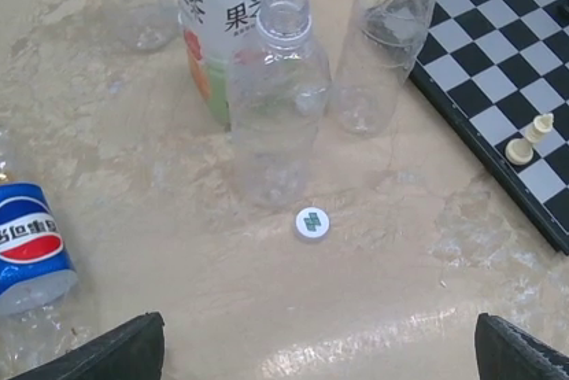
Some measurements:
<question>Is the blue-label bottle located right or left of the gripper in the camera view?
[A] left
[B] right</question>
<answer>A</answer>
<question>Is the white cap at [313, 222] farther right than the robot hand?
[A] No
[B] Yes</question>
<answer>A</answer>
